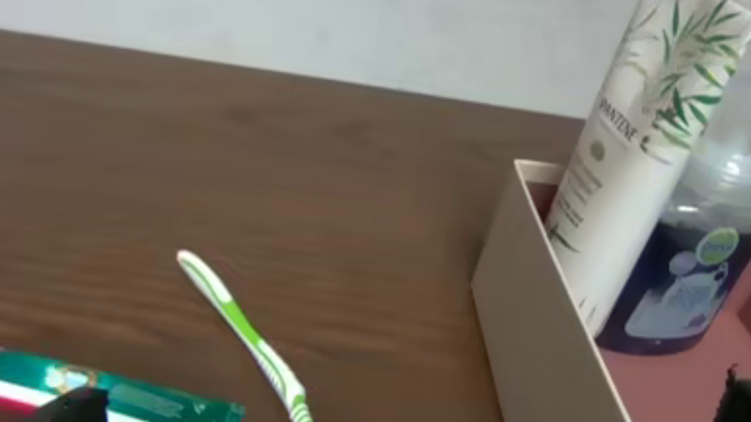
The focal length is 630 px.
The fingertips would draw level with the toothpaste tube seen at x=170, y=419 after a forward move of 12 centimetres.
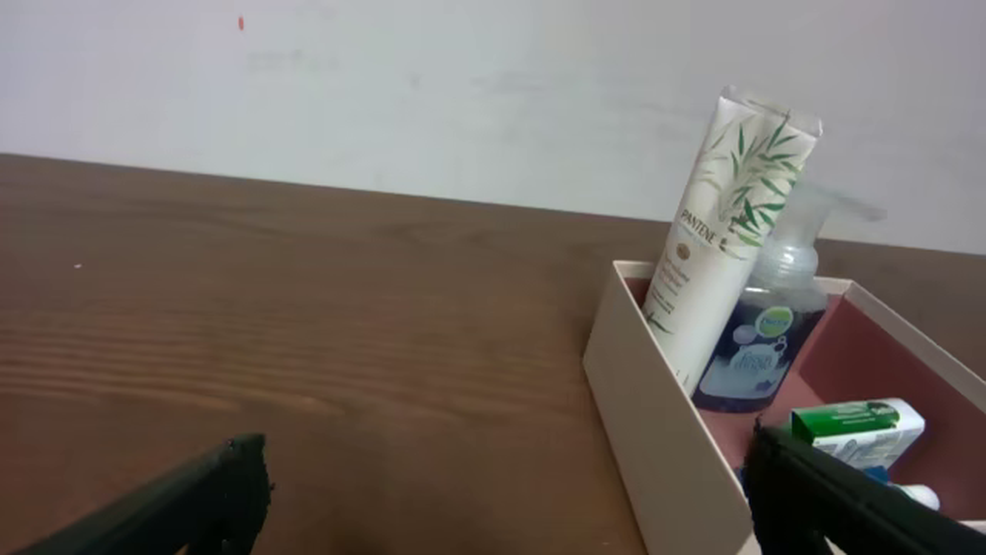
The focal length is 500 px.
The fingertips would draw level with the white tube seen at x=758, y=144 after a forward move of 18 centimetres.
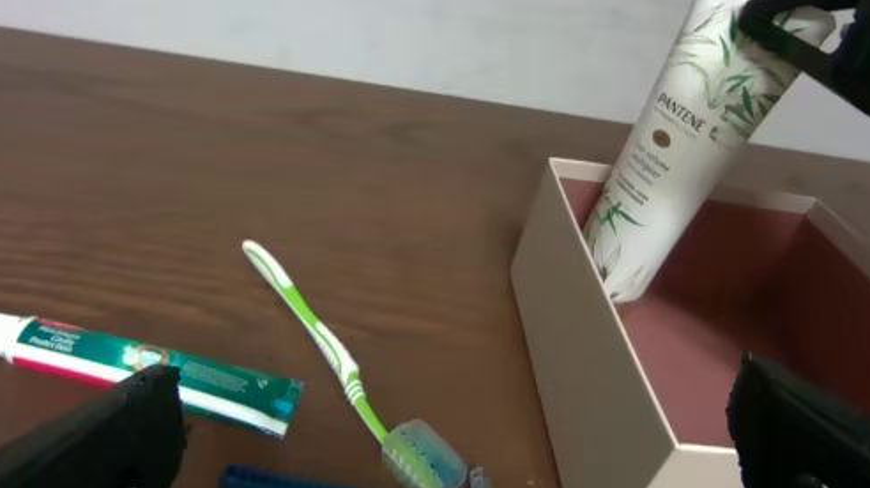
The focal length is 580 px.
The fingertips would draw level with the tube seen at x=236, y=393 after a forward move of 12 centimetres.
